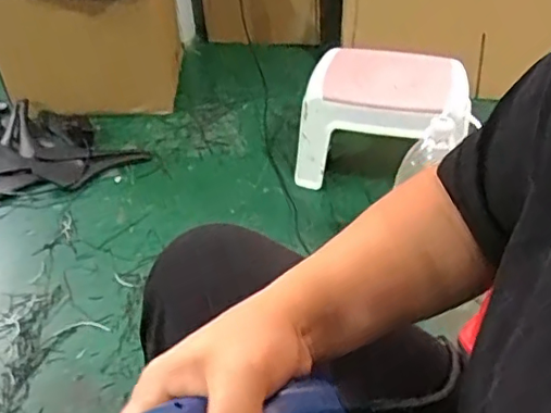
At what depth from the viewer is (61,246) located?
3.674 ft

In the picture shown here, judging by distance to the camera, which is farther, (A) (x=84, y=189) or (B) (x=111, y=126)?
(B) (x=111, y=126)

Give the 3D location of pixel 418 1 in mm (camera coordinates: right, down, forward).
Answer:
(320, -457, 1377)

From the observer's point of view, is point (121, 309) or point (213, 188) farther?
point (213, 188)

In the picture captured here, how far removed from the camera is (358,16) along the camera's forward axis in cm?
140.6

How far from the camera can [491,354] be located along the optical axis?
308mm

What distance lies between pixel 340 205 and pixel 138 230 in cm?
38.5

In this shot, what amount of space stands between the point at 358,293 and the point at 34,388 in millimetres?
696

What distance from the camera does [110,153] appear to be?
1.291m

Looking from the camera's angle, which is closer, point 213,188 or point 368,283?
point 368,283

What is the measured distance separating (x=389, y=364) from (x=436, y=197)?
12.9 centimetres

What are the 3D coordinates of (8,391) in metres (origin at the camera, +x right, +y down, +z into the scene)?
(-0.384, 0.266, 0.898)

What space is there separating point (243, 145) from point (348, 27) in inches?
14.73

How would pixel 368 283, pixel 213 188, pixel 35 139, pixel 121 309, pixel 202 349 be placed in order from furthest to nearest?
pixel 35 139
pixel 213 188
pixel 121 309
pixel 368 283
pixel 202 349

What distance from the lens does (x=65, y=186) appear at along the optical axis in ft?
4.024

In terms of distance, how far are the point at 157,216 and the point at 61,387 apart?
36.4cm

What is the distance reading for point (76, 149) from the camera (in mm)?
1306

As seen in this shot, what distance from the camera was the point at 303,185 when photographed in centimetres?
121.9

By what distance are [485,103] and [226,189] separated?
62.6cm

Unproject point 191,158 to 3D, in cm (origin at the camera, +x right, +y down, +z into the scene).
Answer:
(-17.5, -10.1, 130.2)

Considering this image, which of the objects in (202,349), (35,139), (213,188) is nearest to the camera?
(202,349)

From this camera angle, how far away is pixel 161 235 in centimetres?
112.6

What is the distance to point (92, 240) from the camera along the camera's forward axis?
44.50 inches
